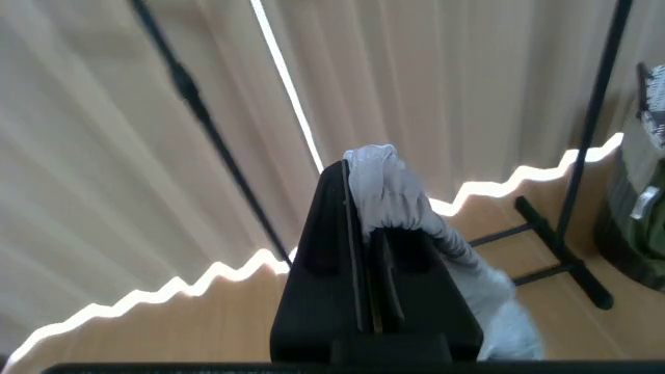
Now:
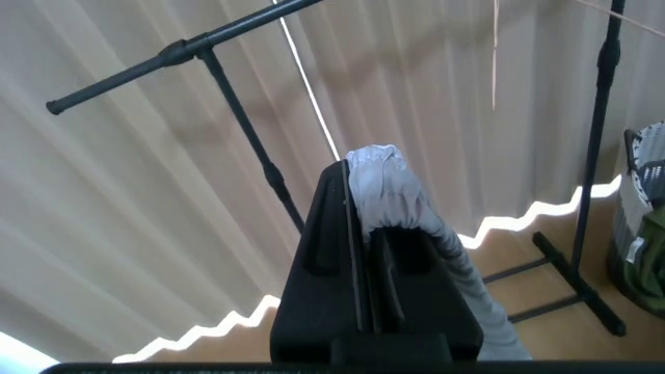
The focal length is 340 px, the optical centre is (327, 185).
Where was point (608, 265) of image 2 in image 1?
[596, 233]
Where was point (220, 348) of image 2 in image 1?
[160, 315]
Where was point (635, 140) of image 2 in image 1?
[646, 79]
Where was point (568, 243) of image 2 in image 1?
[554, 210]
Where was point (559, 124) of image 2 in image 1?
[556, 66]
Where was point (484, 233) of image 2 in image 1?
[463, 199]
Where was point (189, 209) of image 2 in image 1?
[106, 147]
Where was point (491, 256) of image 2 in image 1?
[469, 222]
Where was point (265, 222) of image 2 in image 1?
[205, 170]
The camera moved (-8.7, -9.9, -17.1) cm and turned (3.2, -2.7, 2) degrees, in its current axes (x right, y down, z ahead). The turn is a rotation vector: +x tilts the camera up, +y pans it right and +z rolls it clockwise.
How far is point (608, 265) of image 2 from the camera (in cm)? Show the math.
Match in image 1: (596, 233)
Lens distortion: small
With the camera's turn undone = (596, 233) rotated by (-3.2, 2.7, -2) degrees = (628, 245)
Parallax in x = 628 − 608 = 20 px
Pixels from centre = 628 − 327 = 301 px
Depth = (focal length × move right − pixels from centre × move ahead) ÷ parallax = (340 × (-8.7) − 301 × (-17.1)) ÷ 20 = (-2958 − (-5147.1)) ÷ 20 = 2189.1 ÷ 20 = 109.5 cm
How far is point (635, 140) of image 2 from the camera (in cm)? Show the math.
Match in image 1: (646, 79)
Lens distortion: small
With the camera's turn undone = (646, 79) rotated by (-3.2, 2.7, -2) degrees = (668, 84)
Parallax in y = 84 − 140 = -56 px
Pixels from centre = 84 − 185 = -101 px
Depth = (focal length × move down − pixels from centre × move ahead) ÷ parallax = (340 × (-9.9) − (-101) × (-17.1)) ÷ (-56) = (-3366 − 1727.1) ÷ (-56) = -5093.1 ÷ (-56) = 90.9 cm
